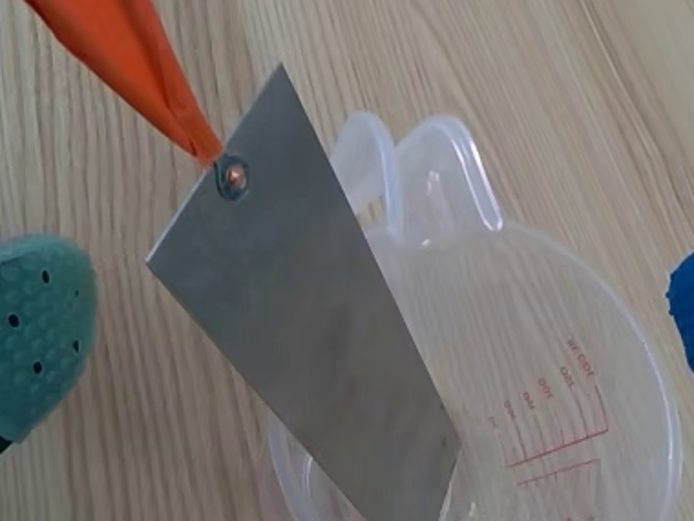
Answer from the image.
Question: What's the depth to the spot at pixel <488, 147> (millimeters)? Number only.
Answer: 294

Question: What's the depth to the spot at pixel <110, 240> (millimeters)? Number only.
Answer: 239

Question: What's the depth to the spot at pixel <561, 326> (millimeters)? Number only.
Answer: 184

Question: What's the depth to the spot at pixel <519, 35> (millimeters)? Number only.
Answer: 328

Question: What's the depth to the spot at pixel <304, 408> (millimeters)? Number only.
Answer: 142

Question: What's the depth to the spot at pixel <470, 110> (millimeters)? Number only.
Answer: 300

